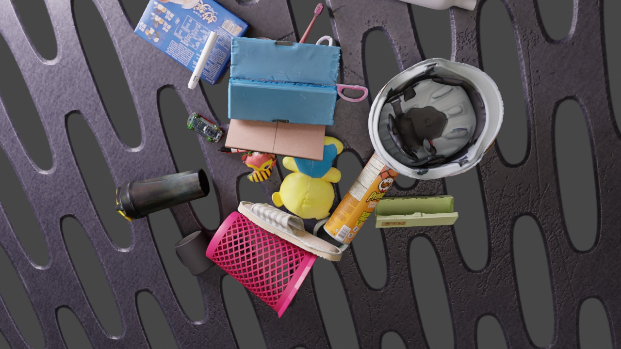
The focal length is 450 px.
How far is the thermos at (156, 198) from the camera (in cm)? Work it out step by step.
Edge pixels: (115, 207), (207, 176)
Actual span across the line of sight ≈ 23.4 cm
Span in pixels = √((207 - 115)² + (207 - 176)²) = 97 px
Depth = focal length × actual span / span in pixels = 450 × 23.4 / 97 = 108.6 cm
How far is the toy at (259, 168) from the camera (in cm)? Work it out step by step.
Edge pixels: (241, 158), (276, 159)
Actual span across the line of sight ≈ 8.3 cm
Span in pixels = √((276 - 241)² + (159 - 158)²) = 35 px
Depth = focal length × actual span / span in pixels = 450 × 8.3 / 35 = 106.7 cm
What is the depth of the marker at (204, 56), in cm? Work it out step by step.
Edge pixels: (215, 32), (190, 89)
Actual span across the line of sight ≈ 13.4 cm
Span in pixels = √((215 - 190)² + (89 - 32)²) = 62 px
Depth = focal length × actual span / span in pixels = 450 × 13.4 / 62 = 97.3 cm
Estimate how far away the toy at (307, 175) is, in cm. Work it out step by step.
Edge pixels: (325, 136), (301, 218)
Actual span across the line of sight ≈ 20.0 cm
Span in pixels = √((325 - 301)² + (218 - 136)²) = 85 px
Depth = focal length × actual span / span in pixels = 450 × 20.0 / 85 = 105.9 cm
